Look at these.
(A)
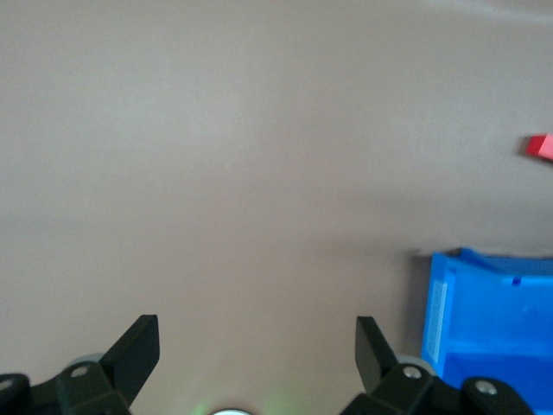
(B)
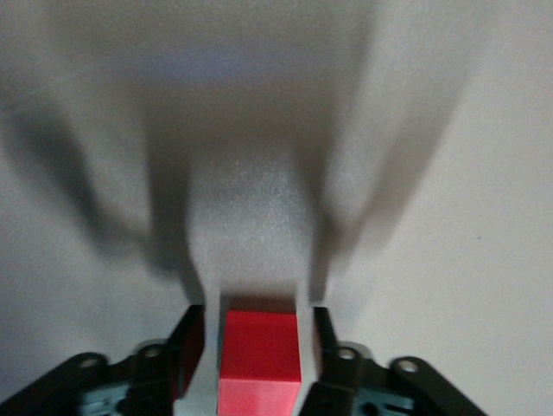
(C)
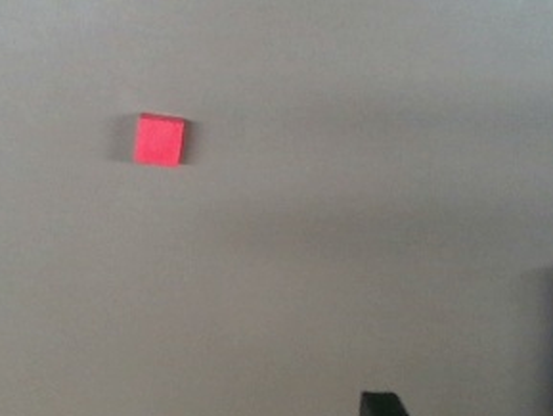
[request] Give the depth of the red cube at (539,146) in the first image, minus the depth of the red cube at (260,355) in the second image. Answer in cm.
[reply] 42.9 centimetres
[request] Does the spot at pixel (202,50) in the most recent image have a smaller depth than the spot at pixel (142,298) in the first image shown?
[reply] yes
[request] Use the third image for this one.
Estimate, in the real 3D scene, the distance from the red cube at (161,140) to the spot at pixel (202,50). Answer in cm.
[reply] 7.6 centimetres
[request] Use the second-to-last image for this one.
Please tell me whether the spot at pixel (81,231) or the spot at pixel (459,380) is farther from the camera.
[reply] the spot at pixel (459,380)
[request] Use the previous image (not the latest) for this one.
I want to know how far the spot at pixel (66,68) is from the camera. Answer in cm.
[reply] 9.0 centimetres
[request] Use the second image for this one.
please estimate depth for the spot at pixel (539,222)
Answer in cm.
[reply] 12.7 centimetres
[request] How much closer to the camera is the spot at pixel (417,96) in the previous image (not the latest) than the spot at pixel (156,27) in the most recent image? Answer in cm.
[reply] 45.5 centimetres
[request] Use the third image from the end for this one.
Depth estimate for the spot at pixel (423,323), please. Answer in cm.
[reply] 64.9 centimetres
